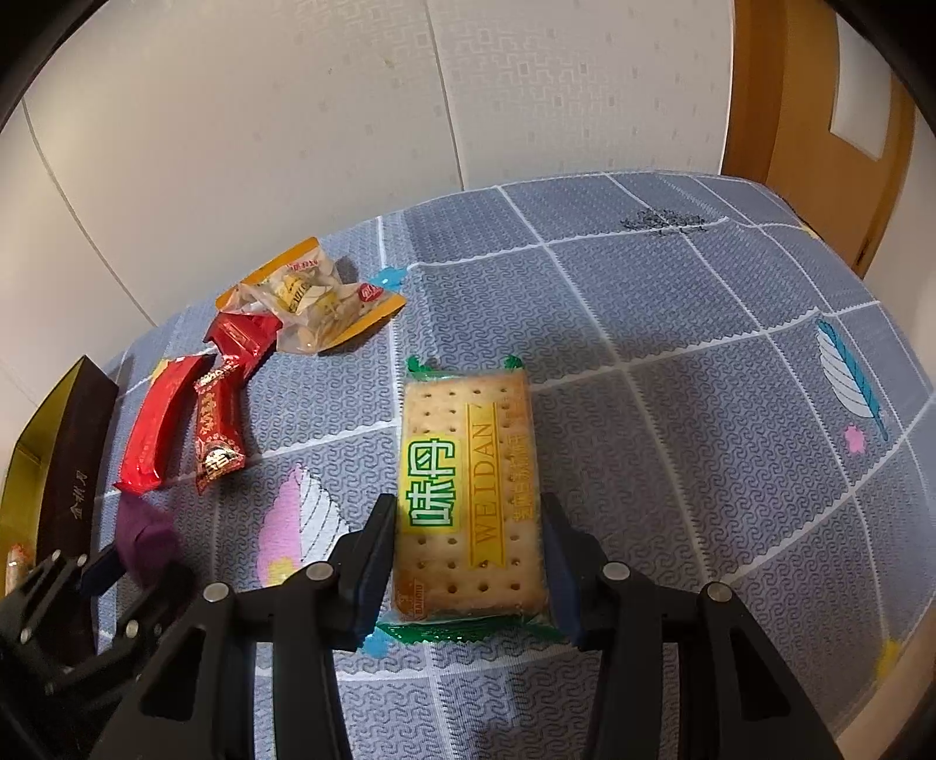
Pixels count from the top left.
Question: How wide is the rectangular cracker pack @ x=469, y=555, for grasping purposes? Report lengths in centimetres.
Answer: 4.5

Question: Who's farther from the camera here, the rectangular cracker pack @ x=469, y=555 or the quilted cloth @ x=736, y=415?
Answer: quilted cloth

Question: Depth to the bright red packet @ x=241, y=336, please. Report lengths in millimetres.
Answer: 191

